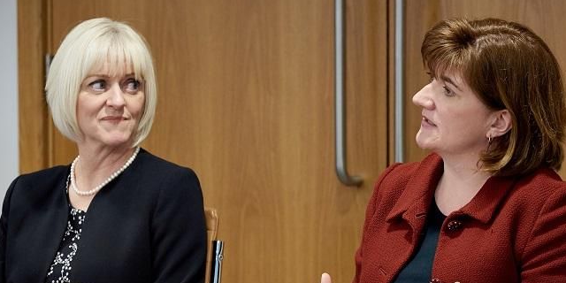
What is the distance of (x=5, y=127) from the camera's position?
285 inches

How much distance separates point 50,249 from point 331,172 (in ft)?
6.46

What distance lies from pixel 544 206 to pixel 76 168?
151 cm

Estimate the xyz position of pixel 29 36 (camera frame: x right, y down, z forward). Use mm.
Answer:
(-896, -371, 7065)

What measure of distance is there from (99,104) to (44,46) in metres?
2.56

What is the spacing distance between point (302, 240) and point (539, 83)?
2709 millimetres

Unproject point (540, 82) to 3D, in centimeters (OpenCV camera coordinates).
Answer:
(49, -11, 377)

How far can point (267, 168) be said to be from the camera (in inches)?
254

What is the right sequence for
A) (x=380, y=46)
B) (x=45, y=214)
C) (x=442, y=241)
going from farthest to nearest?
1. (x=380, y=46)
2. (x=45, y=214)
3. (x=442, y=241)

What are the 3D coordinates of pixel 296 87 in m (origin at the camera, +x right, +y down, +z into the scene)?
(0.04, -0.17, 6.32)

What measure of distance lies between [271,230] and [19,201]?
1.93m

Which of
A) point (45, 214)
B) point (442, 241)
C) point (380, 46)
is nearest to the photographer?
point (442, 241)

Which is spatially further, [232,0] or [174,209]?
[232,0]

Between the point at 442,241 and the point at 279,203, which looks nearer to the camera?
the point at 442,241

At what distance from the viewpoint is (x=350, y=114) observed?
6.15m

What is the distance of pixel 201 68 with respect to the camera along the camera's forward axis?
6.62 metres

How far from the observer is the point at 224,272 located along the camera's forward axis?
658cm

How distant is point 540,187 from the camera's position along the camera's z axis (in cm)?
368

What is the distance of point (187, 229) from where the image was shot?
14.2 ft

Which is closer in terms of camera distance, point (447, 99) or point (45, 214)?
point (447, 99)

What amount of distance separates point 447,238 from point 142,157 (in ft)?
3.45

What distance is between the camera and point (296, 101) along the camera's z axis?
6.33m

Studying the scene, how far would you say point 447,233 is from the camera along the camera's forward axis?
12.6ft
